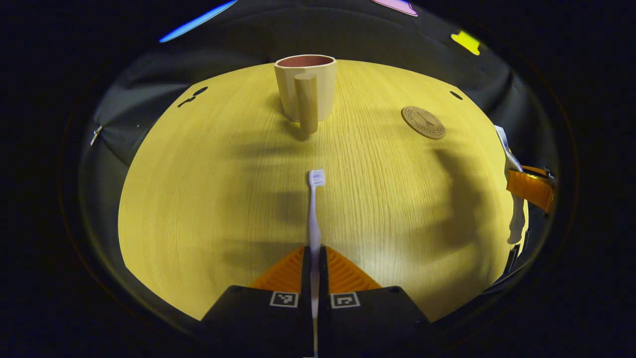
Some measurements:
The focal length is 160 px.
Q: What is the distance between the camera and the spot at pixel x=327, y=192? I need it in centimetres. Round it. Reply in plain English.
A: Depth: 17 cm.
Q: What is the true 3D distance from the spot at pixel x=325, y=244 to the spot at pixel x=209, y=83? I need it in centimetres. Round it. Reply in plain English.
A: The distance is about 57 cm.
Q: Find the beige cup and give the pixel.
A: x=305, y=87
